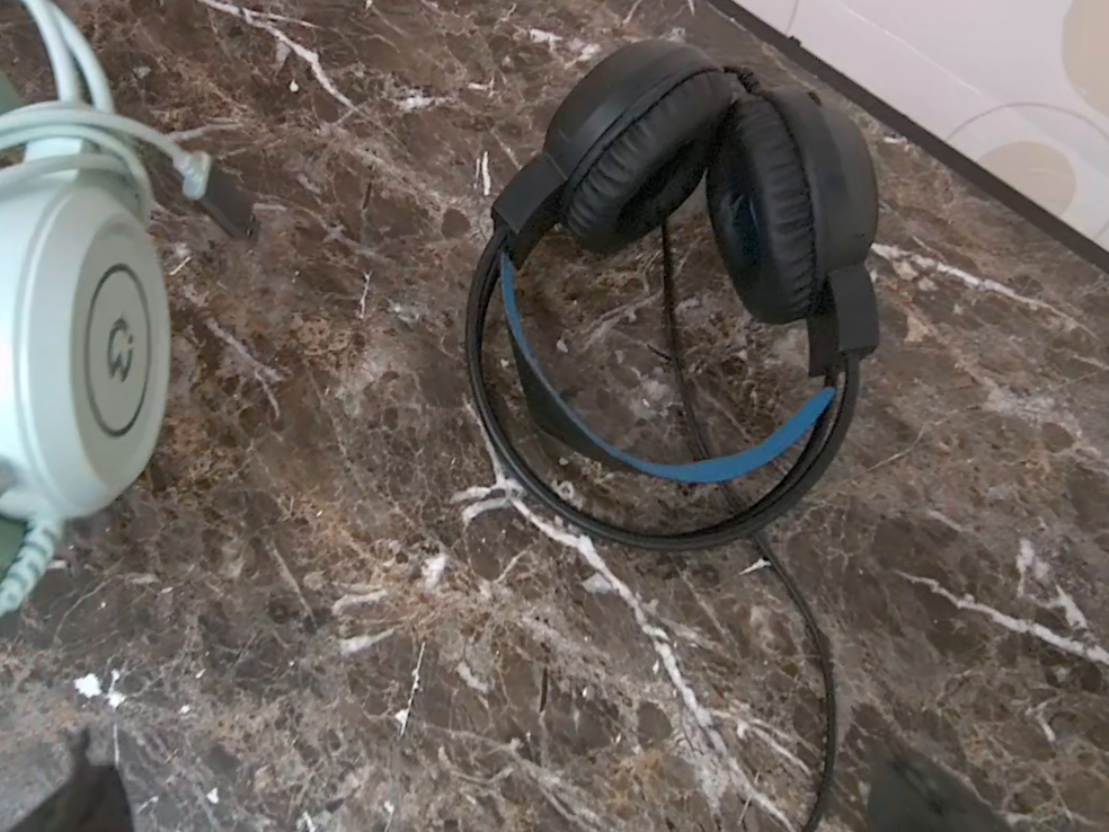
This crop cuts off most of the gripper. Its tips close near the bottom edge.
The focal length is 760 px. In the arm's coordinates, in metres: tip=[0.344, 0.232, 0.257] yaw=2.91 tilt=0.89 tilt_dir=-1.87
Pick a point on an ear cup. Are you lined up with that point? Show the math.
Ear cup: pixel (757, 168)
Where the gripper would land if lowered vertically: (448, 745)
Error right in the image: about 0.128 m
Error up in the image: about 0.214 m
Image right, in the arm's axes = (cos(yaw), sin(yaw)) = (cos(2.91), sin(2.91)) = (-0.973, 0.230)
Image up, in the arm's axes = (-sin(yaw), cos(yaw)) = (-0.230, -0.973)
Move = error right * image right + error up * image up = 0.128 * (-0.973, 0.230) + 0.214 * (-0.230, -0.973) = (-0.174, -0.179) m
Goal = tip + move = (0.344, 0.232) + (-0.174, -0.179) = (0.170, 0.053) m
Distance to move = sqrt((-0.174)^2 + (-0.179)^2) = 0.250 m
Lined up (within 0.02 m)? 0.250 >= 0.02, so no
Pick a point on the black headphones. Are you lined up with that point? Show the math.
Black headphones: pixel (667, 116)
Where the gripper would land if lowered vertically: (448, 745)
Error right in the image: about 0.086 m
Error up in the image: about 0.229 m
Image right, in the arm's axes = (cos(yaw), sin(yaw)) = (cos(2.91), sin(2.91)) = (-0.973, 0.230)
Image up, in the arm's axes = (-sin(yaw), cos(yaw)) = (-0.230, -0.973)
Move = error right * image right + error up * image up = 0.086 * (-0.973, 0.230) + 0.229 * (-0.230, -0.973) = (-0.136, -0.203) m
Goal = tip + move = (0.344, 0.232) + (-0.136, -0.203) = (0.208, 0.029) m
Distance to move = sqrt((-0.136)^2 + (-0.203)^2) = 0.244 m
Lined up (within 0.02 m)? 0.244 >= 0.02, so no
